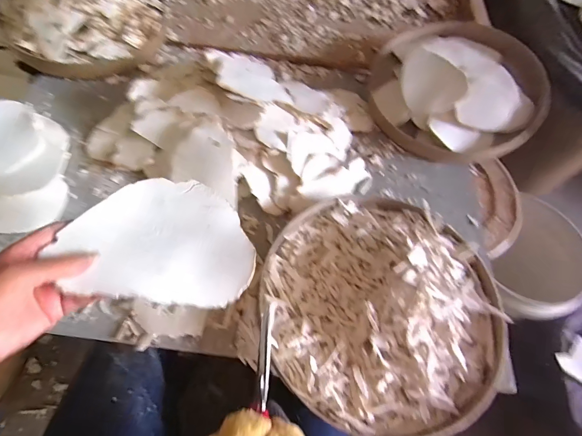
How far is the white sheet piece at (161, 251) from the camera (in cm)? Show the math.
Edge pixels: (41, 249), (254, 270)
Physical span ≈ 21.6 cm
Apparent span = √((254 - 41)² + (270 - 249)²) = 214 px
Focal length ≈ 320 px
Distance from the camera = focal length × physical span / apparent span = 320 × 21.6 / 214 = 32.3 cm
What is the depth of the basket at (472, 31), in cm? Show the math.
Edge pixels: (367, 91), (550, 91)
Physical span ≈ 33.9 cm
Apparent span = 550 - 367 = 183 px
Distance from the camera = focal length × physical span / apparent span = 320 × 33.9 / 183 = 59.3 cm
